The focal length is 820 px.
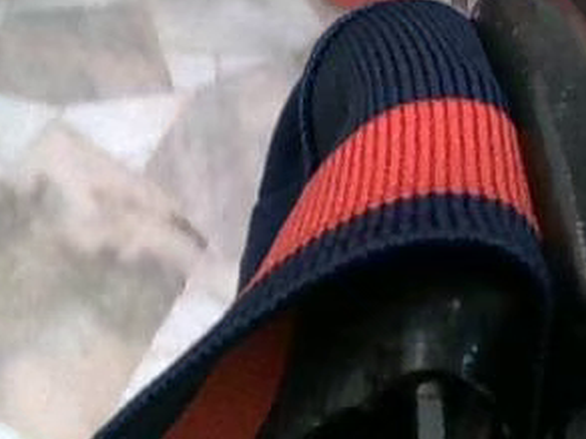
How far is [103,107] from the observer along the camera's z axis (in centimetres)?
120.0

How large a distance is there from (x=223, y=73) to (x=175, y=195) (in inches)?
9.85

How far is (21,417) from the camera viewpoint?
89.9cm

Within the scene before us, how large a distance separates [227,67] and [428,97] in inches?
47.44

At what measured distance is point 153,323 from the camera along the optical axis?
0.959 meters

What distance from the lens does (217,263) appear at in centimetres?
100.6

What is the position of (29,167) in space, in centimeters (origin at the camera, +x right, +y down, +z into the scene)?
(-34.6, -7.3, 112.8)

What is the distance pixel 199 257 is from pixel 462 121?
0.960 meters

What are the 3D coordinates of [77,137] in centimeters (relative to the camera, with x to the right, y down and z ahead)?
(-29.5, -11.7, 116.3)

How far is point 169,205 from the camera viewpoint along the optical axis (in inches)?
42.17

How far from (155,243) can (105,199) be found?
10.4 cm

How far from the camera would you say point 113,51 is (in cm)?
128.2

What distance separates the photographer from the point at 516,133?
66 mm

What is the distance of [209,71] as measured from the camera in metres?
1.239

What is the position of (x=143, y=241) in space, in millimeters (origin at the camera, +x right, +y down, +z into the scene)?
(-179, 24, 1035)

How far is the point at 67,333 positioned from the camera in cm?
95.8
